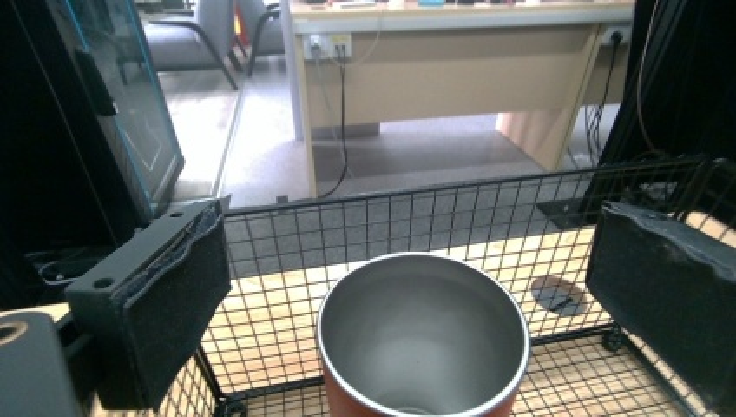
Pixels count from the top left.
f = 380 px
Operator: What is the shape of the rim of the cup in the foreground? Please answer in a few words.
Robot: Round, like a circle
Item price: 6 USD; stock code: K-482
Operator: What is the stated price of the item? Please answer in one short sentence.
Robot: The stated price of the item is 6 USD.
Operator: Is pixel [440, 152] more remote from the camera than pixel [269, 341]? (Y/N)
Robot: Y.
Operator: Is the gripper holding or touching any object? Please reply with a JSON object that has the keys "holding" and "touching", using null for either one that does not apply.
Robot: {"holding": null, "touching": null}
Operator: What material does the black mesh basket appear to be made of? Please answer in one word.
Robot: Metal
